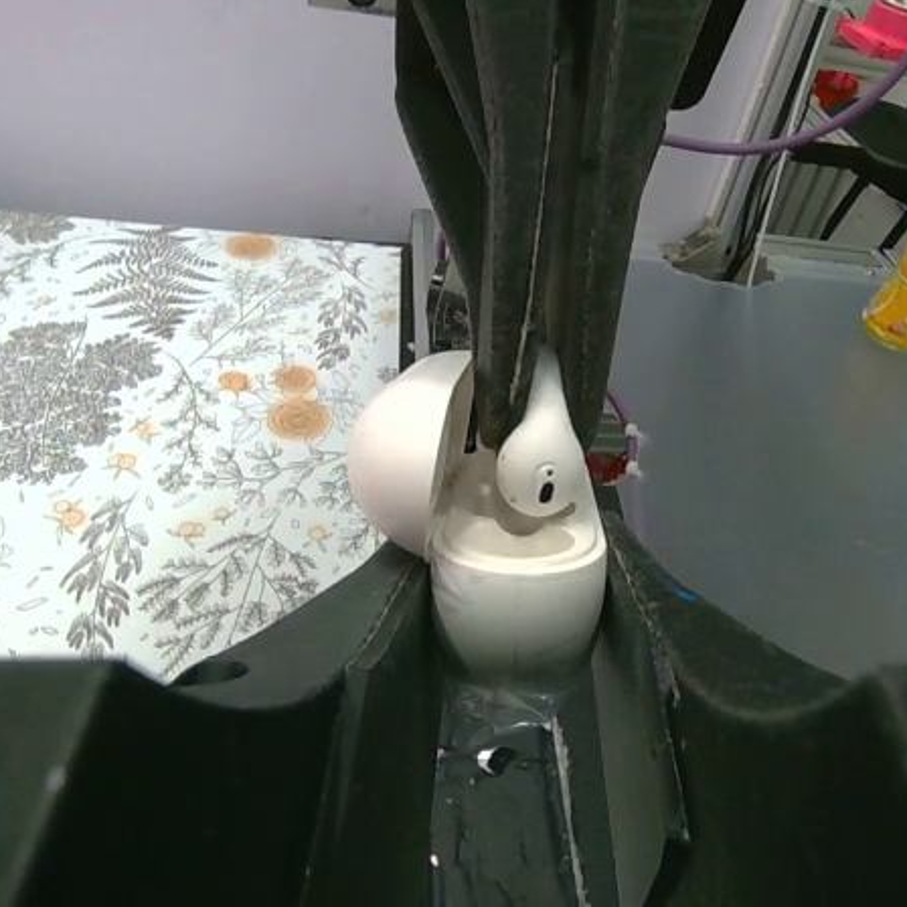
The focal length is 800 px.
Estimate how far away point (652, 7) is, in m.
0.10
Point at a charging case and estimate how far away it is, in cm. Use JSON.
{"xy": [517, 582], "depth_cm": 9.9}
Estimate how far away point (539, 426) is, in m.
0.11
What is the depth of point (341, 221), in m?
0.72
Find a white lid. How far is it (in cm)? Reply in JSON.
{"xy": [401, 442], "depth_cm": 10.4}
